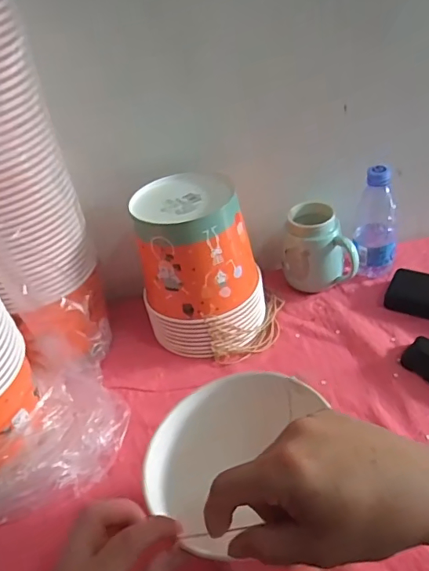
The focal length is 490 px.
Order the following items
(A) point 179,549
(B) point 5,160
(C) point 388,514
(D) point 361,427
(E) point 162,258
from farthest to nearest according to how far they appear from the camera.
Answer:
(E) point 162,258, (B) point 5,160, (A) point 179,549, (D) point 361,427, (C) point 388,514

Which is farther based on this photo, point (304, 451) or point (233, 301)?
point (233, 301)

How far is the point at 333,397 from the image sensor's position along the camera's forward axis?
1.915 feet

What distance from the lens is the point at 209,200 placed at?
24.19 inches

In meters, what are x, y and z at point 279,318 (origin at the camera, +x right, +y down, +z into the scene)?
(0.094, 0.047, 0.697)

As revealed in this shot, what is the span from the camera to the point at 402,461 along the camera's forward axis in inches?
10.06

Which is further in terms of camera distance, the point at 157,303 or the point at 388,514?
the point at 157,303

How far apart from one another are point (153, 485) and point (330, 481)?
196 millimetres

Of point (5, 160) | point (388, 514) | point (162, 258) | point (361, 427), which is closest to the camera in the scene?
point (388, 514)

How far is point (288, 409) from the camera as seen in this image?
1.404ft

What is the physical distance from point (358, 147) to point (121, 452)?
50.4 cm

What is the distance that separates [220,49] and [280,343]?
38.8 cm

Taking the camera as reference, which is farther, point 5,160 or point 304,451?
point 5,160

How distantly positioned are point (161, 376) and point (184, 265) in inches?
6.49

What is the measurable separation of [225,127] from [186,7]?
147 millimetres

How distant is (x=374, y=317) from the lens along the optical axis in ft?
2.212

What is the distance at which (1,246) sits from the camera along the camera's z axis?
1.663 ft

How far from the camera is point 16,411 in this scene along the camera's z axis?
0.529 metres

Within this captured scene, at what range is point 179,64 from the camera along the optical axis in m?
0.666

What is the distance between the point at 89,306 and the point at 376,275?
42.7cm

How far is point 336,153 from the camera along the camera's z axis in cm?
70.0

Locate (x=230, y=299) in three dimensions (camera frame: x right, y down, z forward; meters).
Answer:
(0.022, 0.018, 0.628)

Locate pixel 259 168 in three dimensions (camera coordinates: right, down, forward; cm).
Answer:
(6.8, -17.0, 73.7)
